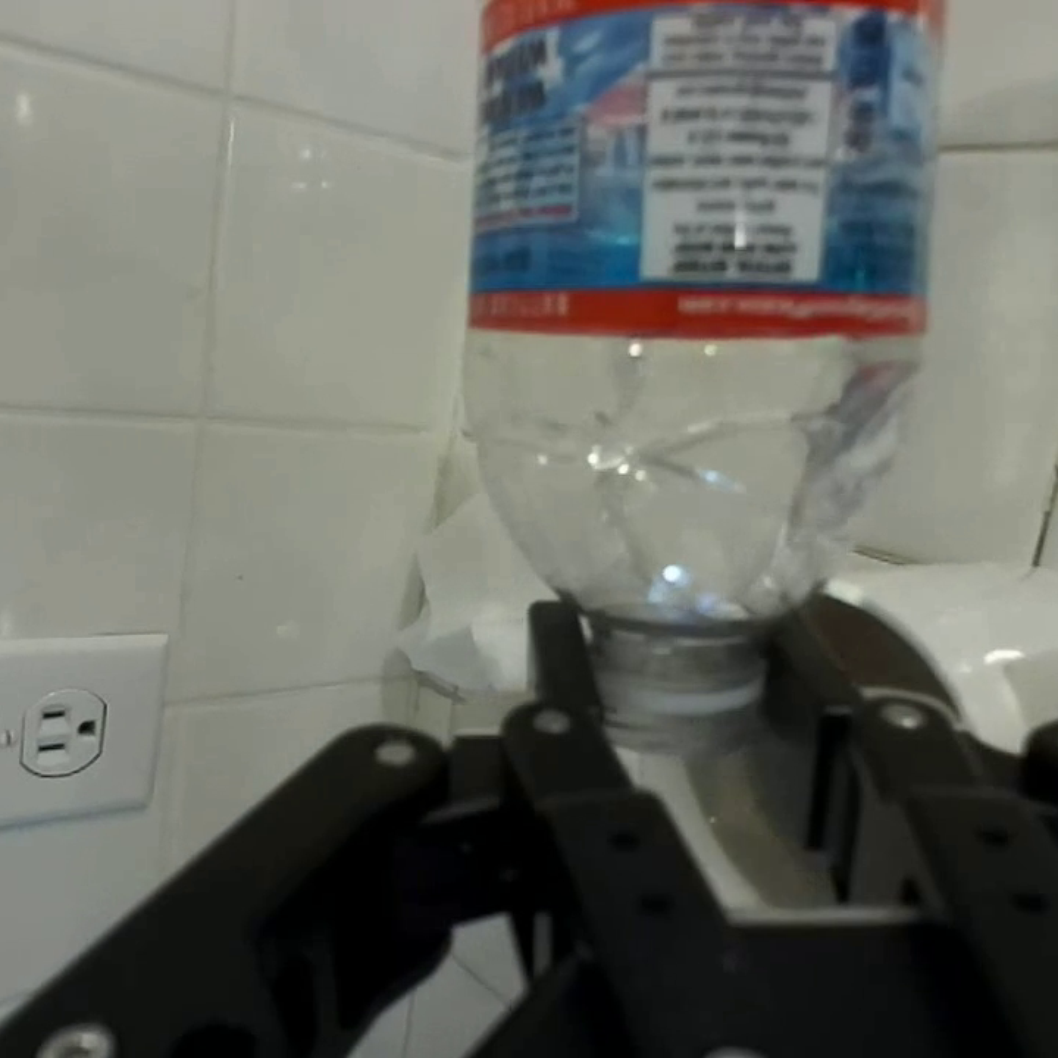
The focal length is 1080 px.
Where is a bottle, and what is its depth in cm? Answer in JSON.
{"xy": [709, 130], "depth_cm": 12.6}
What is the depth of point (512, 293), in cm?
14.2
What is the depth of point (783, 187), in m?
0.127
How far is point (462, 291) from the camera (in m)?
0.429
